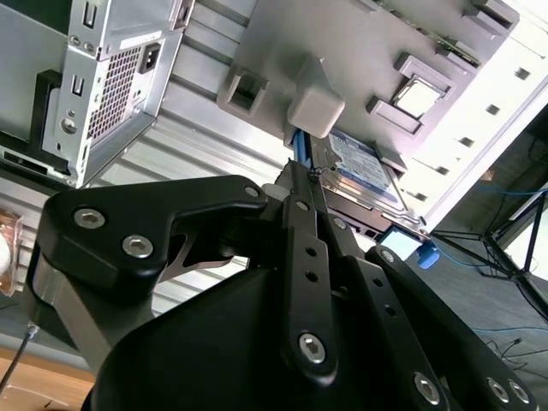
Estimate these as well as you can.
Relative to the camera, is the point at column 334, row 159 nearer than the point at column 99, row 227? No.
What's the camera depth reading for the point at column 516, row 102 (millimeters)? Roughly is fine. In camera coordinates, the point at column 516, row 102 has a depth of 344 mm.
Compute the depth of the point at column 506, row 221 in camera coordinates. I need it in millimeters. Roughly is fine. The picture puts the point at column 506, row 221 at a depth of 1244 mm.
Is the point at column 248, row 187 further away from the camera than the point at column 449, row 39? No.
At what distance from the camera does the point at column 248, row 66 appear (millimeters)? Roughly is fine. The distance from the camera to the point at column 248, row 66 comes out to 332 mm.
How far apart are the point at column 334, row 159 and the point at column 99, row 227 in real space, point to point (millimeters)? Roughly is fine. Taking depth into account, the point at column 334, row 159 and the point at column 99, row 227 are 224 mm apart.
